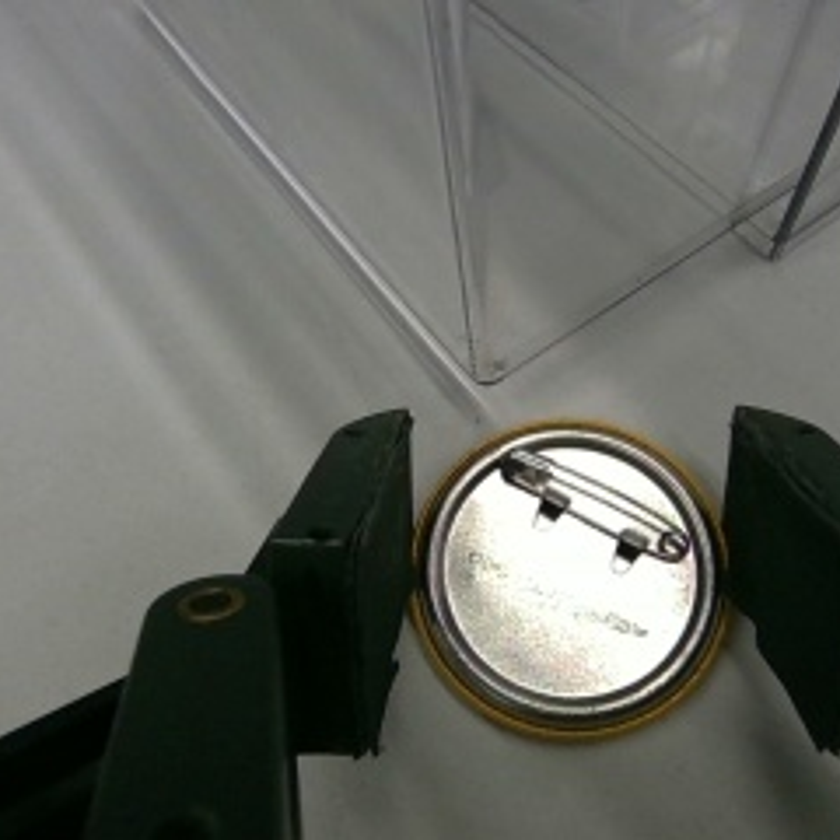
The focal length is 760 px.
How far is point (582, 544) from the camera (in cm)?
9.3
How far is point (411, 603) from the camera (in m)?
0.092
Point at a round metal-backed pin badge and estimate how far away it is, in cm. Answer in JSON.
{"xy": [565, 537], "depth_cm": 9.3}
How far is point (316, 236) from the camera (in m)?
0.142
